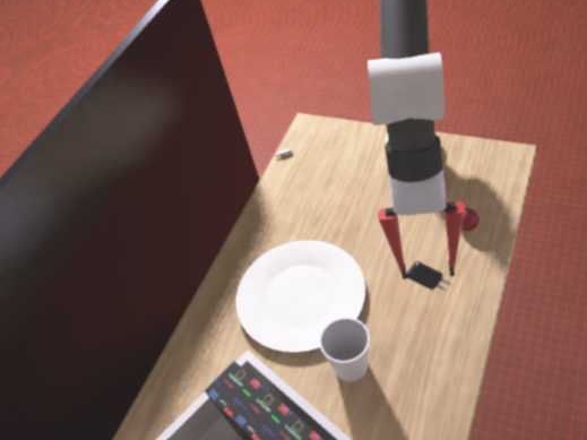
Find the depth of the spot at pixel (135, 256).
1272 mm.
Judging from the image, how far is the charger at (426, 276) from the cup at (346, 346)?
210 mm.
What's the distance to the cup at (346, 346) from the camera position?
1017 mm.
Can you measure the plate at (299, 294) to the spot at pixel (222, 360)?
180 mm.
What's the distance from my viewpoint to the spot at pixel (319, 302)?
1100 mm.
